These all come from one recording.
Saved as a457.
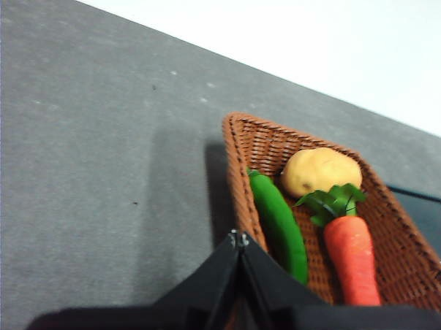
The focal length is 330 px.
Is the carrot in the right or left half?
right

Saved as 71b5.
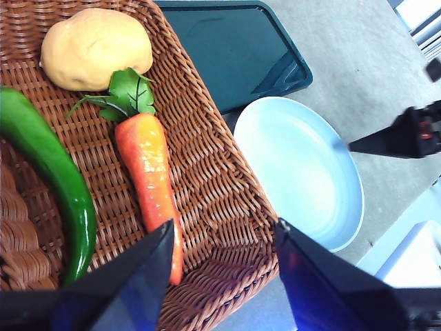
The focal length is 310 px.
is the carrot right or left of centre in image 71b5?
left

